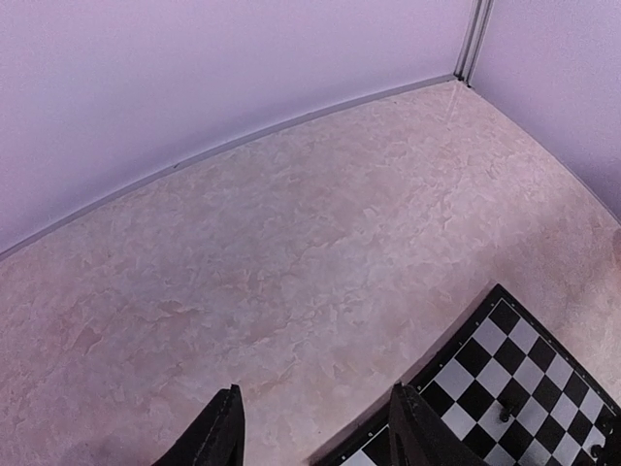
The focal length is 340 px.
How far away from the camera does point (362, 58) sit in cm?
54.1

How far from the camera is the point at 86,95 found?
340mm

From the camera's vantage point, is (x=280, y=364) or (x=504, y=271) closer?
(x=280, y=364)

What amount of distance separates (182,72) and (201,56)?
0.032 meters

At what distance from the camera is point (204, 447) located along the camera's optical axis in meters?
0.063

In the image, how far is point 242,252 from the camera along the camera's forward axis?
0.392 m

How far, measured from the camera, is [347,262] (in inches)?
15.17

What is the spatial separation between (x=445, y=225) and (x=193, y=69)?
1.277 feet

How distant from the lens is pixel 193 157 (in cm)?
50.9

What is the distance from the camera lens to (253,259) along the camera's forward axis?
386 millimetres

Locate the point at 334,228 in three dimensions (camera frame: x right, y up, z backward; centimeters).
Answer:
(2.7, 0.6, -41.3)

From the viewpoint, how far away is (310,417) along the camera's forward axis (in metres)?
0.289

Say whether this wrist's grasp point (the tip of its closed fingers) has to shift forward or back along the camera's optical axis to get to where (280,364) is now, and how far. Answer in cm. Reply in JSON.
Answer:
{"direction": "forward", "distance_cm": 22.4}

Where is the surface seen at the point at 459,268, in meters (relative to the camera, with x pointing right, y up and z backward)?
(0.176, -0.042, -0.382)

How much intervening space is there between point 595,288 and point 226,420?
50.4cm

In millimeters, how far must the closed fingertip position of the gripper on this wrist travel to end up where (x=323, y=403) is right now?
231

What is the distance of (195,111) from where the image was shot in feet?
1.499

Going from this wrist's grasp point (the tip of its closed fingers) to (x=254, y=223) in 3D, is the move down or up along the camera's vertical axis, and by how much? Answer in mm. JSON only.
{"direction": "up", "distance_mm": 62}

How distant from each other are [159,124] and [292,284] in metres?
0.295

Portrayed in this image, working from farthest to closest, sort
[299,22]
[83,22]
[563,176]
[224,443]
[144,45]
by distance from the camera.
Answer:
[563,176] > [299,22] > [144,45] > [83,22] > [224,443]

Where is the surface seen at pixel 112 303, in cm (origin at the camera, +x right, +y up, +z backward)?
(-23.3, -8.2, -34.9)

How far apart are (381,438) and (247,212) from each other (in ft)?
0.984

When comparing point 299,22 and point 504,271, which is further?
point 299,22

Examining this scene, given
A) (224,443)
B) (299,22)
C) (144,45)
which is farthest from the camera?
(299,22)

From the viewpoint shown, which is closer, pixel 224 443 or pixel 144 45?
pixel 224 443

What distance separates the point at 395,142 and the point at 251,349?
367 millimetres

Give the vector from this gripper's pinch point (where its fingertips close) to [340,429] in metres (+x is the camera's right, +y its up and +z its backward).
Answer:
(0.025, -0.131, -0.188)
